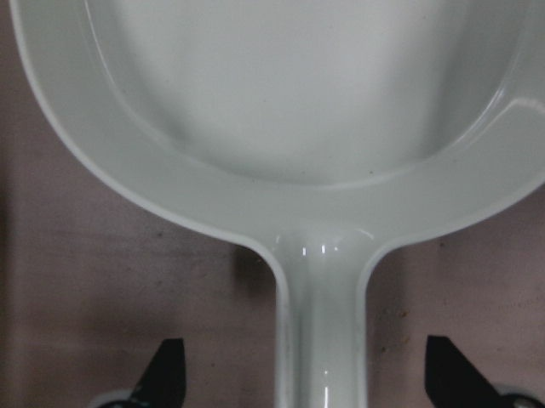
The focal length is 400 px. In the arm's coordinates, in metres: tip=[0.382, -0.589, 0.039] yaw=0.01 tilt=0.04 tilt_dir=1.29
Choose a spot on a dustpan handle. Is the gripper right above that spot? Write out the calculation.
Dustpan handle: at (323, 340)
Spot straight below the gripper: (303, 346)
Error right in the image ≈ 0.005 m
Error up in the image ≈ 0.013 m
Image right, in the arm's axes = (cos(yaw), sin(yaw)) = (cos(0.01), sin(0.01)) = (1.000, 0.010)
Image up, in the arm's axes = (-sin(yaw), cos(yaw)) = (-0.010, 1.000)
Move = error right × image right + error up × image up = 0.005 × (1.000, 0.010) + 0.013 × (-0.010, 1.000) = (0.005, 0.013) m
Target = tip + move = (0.382, -0.589) + (0.005, 0.013) = (0.387, -0.576) m
Length of the move = √(0.005² + 0.013²) = 0.014 m
Lined up (within 0.02 m)? 0.014 < 0.02, so yes
